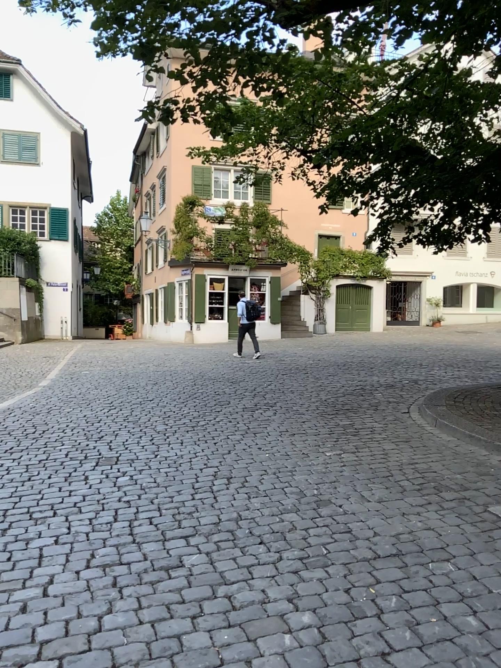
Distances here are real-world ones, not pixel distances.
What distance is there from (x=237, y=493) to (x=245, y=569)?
3.75ft

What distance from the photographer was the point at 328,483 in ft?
13.9

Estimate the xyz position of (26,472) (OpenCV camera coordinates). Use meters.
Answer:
(-1.84, 1.15, 4.53)

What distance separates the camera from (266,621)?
2459 mm

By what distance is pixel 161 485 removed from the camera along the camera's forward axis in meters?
4.25

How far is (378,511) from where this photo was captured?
3.69m

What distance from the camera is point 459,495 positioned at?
13.0 ft

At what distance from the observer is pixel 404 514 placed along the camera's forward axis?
12.0ft

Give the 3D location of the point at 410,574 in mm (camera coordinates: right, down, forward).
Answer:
(818, 1252, 2865)

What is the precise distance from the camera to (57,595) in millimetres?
2701

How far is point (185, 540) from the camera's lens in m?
3.30

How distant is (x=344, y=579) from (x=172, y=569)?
2.96 feet

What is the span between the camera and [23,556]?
10.2ft

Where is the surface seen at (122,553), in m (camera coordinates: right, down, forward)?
(-0.73, 1.25, 3.13)
